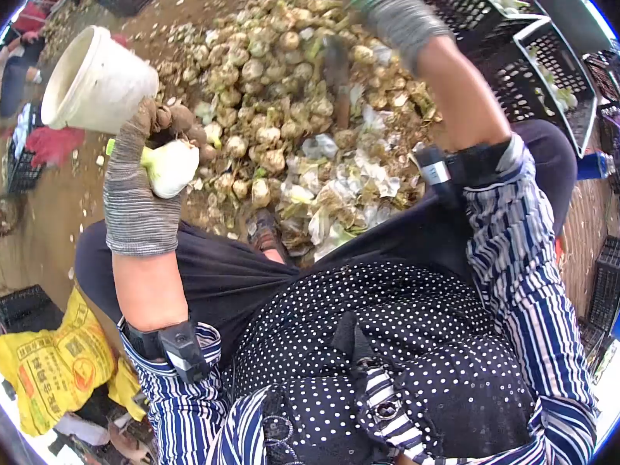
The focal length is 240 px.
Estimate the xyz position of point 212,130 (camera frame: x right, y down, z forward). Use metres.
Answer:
(-0.245, -0.259, 0.526)

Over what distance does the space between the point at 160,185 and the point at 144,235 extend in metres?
0.04

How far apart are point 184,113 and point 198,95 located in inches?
21.40

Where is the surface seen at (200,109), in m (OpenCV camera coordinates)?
(-0.306, -0.347, 0.556)

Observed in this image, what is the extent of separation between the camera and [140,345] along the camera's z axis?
0.17m

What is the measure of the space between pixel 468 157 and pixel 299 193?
36.9 cm

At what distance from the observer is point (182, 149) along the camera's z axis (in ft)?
0.51

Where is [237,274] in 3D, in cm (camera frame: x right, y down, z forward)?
(-9.1, 5.3, 28.9)

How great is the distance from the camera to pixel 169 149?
15.5 cm

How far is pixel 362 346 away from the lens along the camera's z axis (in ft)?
0.60

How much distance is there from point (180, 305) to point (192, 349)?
6.0cm

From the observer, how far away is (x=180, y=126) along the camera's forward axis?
0.15 meters

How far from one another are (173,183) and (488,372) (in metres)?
0.26

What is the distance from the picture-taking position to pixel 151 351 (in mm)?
177

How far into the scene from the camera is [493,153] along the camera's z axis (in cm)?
15.0

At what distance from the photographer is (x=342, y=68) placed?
0.43m

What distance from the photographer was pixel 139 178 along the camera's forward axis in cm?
14.3
